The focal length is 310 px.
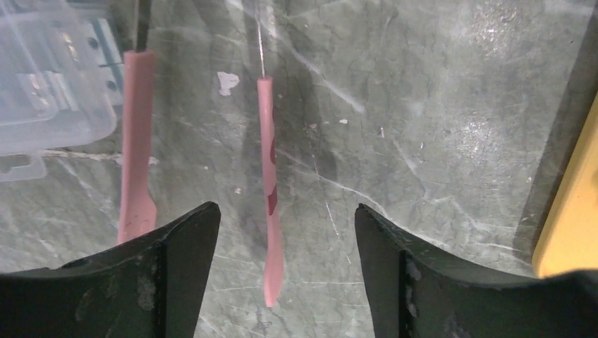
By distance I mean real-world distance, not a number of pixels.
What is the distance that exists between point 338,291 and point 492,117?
0.482 ft

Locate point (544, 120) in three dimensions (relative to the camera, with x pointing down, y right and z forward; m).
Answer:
(-0.024, 0.120, 0.146)

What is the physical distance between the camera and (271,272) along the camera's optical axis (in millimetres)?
200

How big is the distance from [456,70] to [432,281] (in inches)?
4.45

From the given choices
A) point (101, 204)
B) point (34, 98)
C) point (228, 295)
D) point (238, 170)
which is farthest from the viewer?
point (228, 295)

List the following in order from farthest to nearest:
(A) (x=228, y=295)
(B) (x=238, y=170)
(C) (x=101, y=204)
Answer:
(A) (x=228, y=295)
(C) (x=101, y=204)
(B) (x=238, y=170)

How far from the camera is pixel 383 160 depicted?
0.164m

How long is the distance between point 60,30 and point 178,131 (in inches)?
2.62

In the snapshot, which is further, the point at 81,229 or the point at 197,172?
the point at 81,229

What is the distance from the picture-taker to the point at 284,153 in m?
0.168

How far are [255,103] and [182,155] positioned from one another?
0.178ft

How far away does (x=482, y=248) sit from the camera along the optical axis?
186mm

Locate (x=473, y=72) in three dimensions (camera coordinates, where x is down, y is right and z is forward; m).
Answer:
(-0.046, 0.081, 0.139)

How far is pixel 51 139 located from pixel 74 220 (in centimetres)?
10.2

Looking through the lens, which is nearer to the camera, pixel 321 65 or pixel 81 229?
pixel 321 65

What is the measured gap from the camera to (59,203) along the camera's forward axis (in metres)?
0.200

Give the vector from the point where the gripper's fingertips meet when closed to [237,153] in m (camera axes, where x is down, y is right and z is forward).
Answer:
(-0.027, -0.028, 0.021)

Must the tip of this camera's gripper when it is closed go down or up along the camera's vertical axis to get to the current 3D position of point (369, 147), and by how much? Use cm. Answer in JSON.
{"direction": "up", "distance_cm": 3.0}

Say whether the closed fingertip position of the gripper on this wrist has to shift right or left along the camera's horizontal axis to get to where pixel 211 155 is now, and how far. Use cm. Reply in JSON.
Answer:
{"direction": "left", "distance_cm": 4.3}

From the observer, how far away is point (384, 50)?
0.453ft

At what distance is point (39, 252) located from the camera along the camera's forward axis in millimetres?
225

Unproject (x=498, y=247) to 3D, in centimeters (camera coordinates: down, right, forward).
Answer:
(4.7, 12.2, 18.4)

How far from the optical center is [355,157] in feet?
0.540

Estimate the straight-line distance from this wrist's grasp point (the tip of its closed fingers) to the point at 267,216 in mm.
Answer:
31

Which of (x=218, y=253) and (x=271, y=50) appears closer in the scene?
(x=271, y=50)

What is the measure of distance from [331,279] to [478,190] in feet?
0.356

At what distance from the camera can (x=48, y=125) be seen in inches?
5.05
